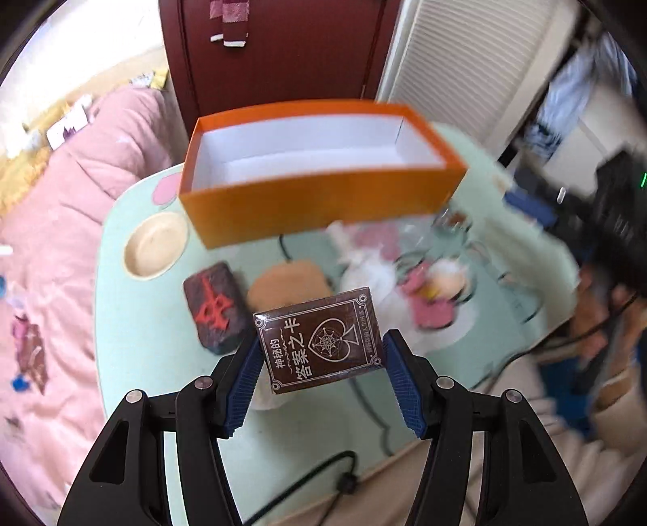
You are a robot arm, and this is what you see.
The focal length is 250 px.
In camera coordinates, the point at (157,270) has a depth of 21 cm.
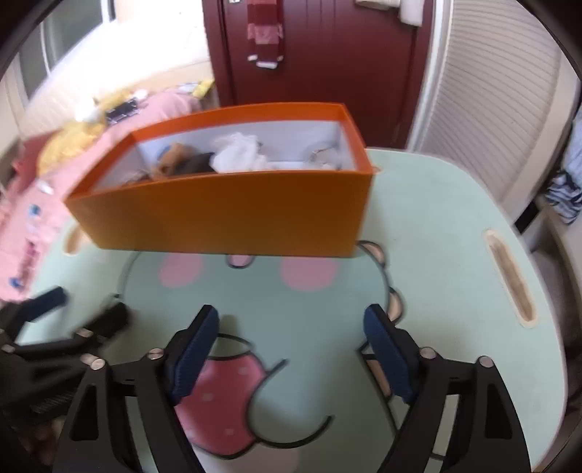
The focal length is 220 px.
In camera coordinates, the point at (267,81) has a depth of 67 cm.
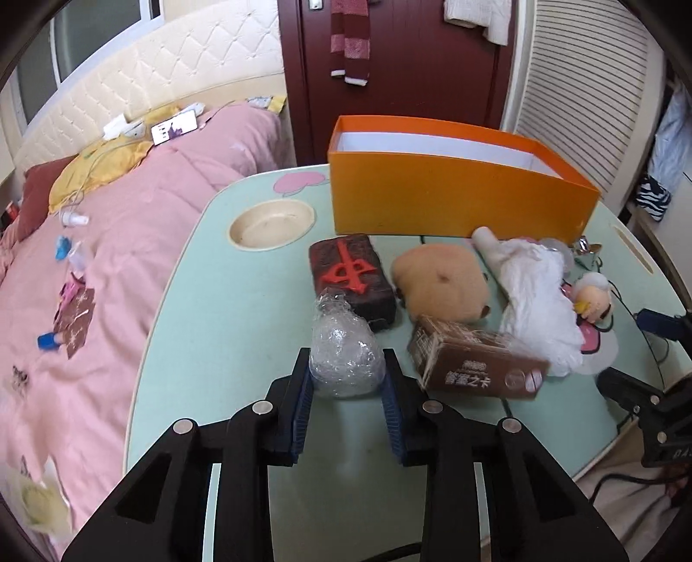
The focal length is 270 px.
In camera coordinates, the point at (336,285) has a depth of 13 cm.
